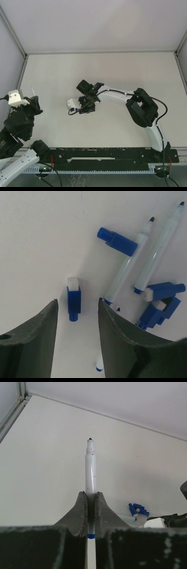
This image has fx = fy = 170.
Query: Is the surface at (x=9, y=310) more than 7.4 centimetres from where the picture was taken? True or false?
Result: true
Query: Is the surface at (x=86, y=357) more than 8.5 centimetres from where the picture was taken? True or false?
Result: true
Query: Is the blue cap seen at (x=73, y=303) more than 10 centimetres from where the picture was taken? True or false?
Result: true
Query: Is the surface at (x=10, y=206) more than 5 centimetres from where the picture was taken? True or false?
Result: true
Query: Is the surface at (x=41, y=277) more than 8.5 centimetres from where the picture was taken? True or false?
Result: true
